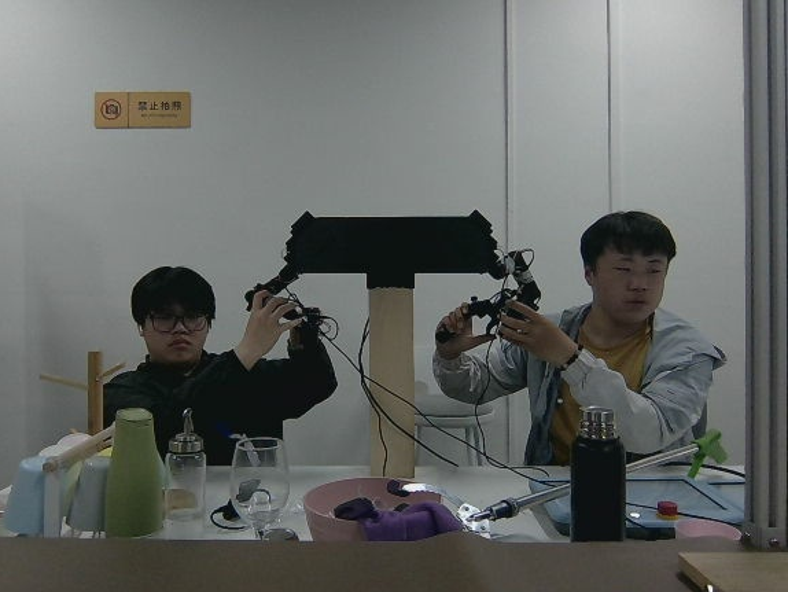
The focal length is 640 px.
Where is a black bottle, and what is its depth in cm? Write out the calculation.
Position in the image: (597, 449)
Endpoints: (571, 473), (625, 473)
Size in the image = 625 - 571 = 54 px
True size ~ 6.8 cm
Distance = focal length * true size / size in the image = 640 * 6.8 / 54 = 80.6 cm
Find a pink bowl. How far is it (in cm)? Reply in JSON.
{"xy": [341, 529], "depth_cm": 81.2}
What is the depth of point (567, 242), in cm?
259.6
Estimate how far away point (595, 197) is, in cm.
259.5
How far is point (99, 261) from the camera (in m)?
2.615
